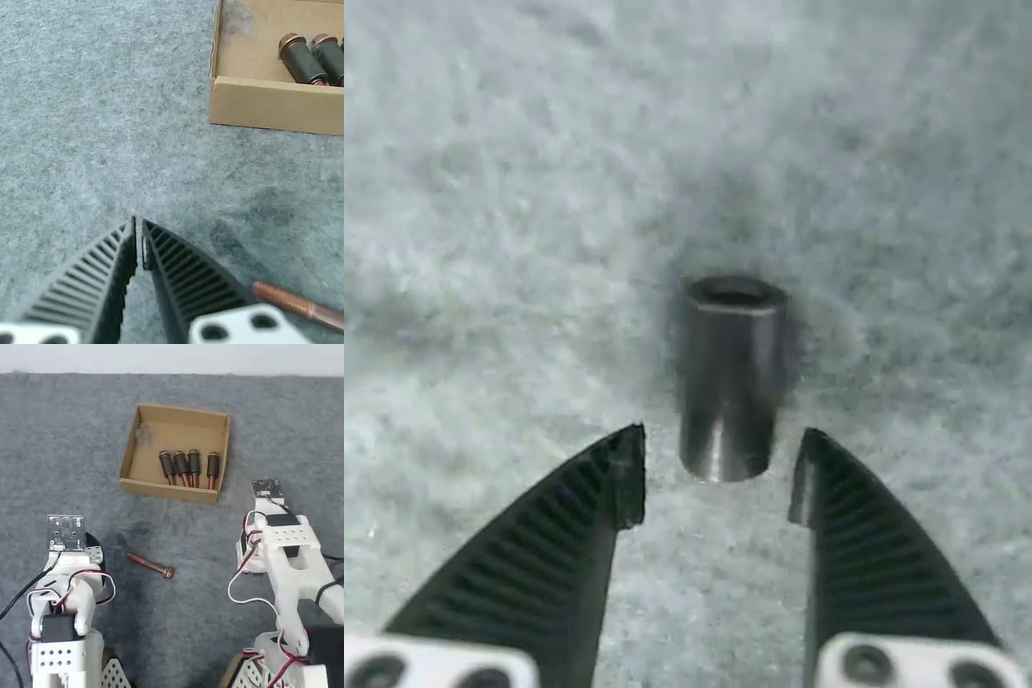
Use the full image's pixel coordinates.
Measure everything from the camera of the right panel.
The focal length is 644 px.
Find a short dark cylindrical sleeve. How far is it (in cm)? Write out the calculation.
Pixel: (735, 380)
Edges: (731, 481), (737, 277)
Size in the image = √((737 − 731)² + (481 − 277)²) = 204 px
Physical size ≈ 3.7 cm
Distance = focal length × physical size ÷ size in the image = 644 × 3.7 ÷ 204 = 11.7 cm
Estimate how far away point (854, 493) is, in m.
0.108
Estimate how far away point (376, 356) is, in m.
0.129
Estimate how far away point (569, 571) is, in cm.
9.0
